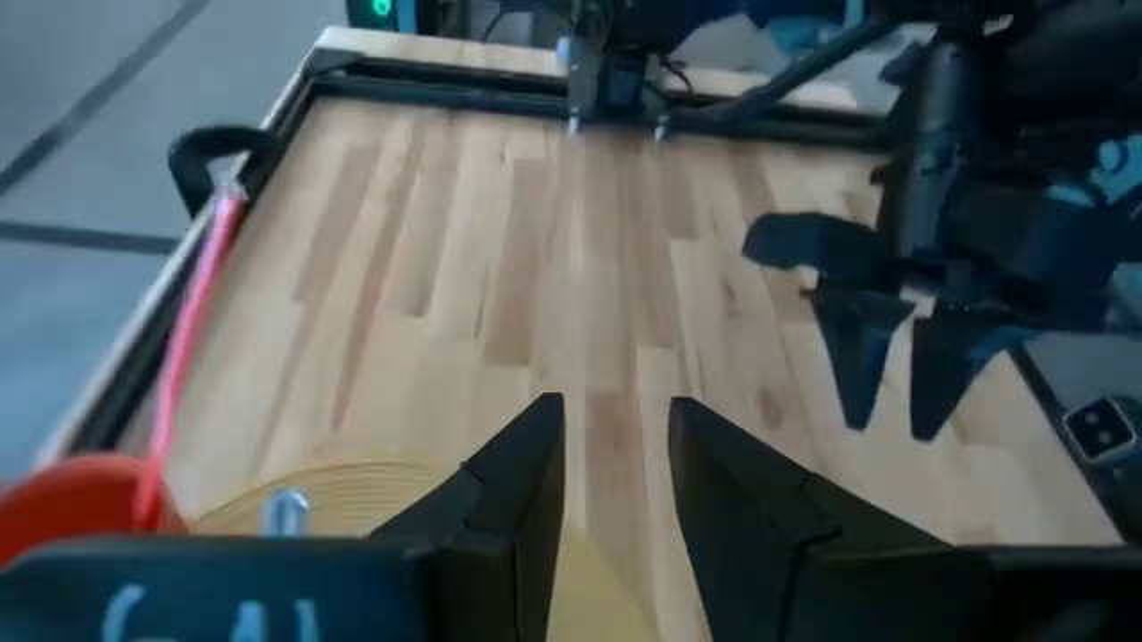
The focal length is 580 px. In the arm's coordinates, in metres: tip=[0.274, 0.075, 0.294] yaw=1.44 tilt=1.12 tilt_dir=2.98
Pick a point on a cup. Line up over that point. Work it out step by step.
Cup: at (72, 509)
Going straight down, the gripper lands: below the picture
Error right in the picture ≈ -0.250 m
Error up in the picture ≈ 0.070 m
Picture right, in the arm's axes = (cos(yaw), sin(yaw)) = (cos(1.44), sin(1.44)) = (0.130, 0.991)
Picture up, in the arm's axes = (-sin(yaw), cos(yaw)) = (-0.991, 0.130)
Move = error right × picture right + error up × picture up = -0.250 × (0.130, 0.991) + 0.070 × (-0.991, 0.130) = (-0.102, -0.239) m
Goal = tip + move = (0.274, 0.075) + (-0.102, -0.239) = (0.172, -0.164) m
Distance to move = √((-0.102)² + (-0.239)²) = 0.260 m
Lined up to begin with (within 0.02 m)? 0.260 ≥ 0.02, so no
